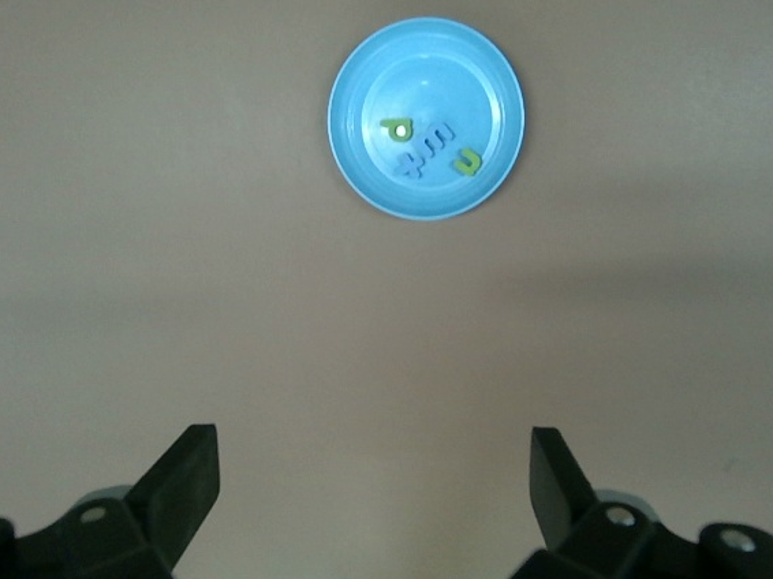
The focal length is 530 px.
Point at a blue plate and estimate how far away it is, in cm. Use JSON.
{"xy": [437, 58], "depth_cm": 53.5}
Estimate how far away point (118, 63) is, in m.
0.575
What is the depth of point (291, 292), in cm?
60.6
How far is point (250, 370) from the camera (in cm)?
62.9
